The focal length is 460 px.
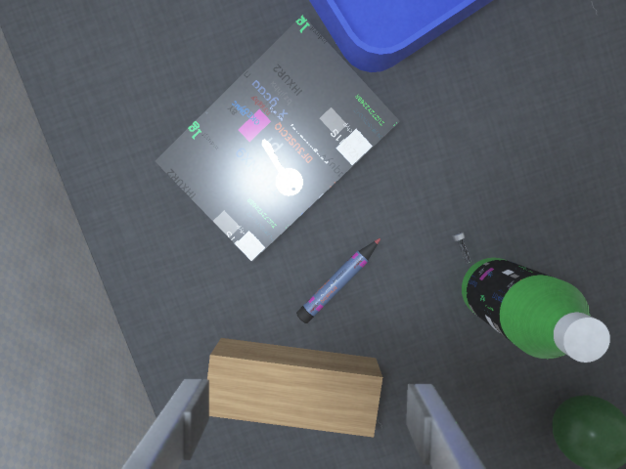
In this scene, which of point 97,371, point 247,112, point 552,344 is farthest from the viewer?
point 97,371

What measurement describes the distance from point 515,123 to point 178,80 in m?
0.33

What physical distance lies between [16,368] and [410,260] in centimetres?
62.0

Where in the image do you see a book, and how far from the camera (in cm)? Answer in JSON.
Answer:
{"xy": [298, 127], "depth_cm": 43.2}

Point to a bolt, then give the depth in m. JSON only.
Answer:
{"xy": [462, 244], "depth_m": 0.446}

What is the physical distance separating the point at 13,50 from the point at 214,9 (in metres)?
0.20

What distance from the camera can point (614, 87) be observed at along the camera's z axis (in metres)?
0.44

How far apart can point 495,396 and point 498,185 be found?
8.44 inches

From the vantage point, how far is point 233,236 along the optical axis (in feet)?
1.45

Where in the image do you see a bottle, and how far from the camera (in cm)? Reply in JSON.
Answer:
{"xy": [534, 311], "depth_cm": 33.0}

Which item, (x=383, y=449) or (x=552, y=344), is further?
(x=383, y=449)

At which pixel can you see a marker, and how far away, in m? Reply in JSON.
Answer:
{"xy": [335, 282], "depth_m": 0.443}

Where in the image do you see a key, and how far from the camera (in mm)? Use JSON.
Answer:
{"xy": [284, 175], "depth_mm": 433}

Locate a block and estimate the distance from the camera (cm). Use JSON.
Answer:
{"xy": [294, 387], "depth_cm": 41.9}

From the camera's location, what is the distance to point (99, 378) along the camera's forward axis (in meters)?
0.89

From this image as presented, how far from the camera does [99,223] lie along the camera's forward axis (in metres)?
0.46

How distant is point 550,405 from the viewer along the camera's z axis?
0.47m

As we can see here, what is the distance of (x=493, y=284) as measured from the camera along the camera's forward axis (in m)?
0.39

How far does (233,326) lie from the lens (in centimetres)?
46.4

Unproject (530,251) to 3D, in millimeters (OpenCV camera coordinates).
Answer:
(215, 17, 454)

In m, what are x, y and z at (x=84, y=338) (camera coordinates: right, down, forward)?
(-0.441, 0.201, 0.887)

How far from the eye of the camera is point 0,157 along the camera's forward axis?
82.5cm

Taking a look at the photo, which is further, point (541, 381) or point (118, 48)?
point (541, 381)
